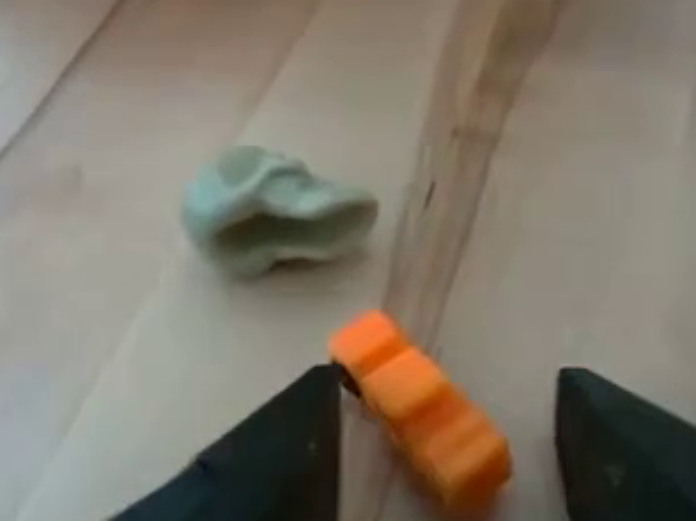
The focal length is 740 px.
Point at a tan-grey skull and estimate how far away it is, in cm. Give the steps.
Pixel: (274, 214)
Opposite edges: (191, 183), (342, 256)
Apparent size = √((342 - 191)² + (256 - 183)²) = 168 px
Actual size ≈ 2.9 cm
Distance = focal length × actual size / apparent size = 740 × 2.9 / 168 = 12.8 cm
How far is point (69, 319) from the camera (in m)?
0.136
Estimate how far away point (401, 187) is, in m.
0.143
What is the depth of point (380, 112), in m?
0.155
